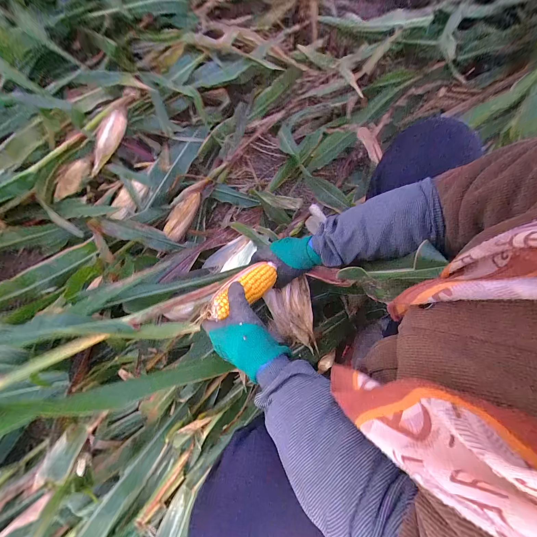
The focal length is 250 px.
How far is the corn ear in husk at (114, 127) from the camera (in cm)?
73.7
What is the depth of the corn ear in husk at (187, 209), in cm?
73.0
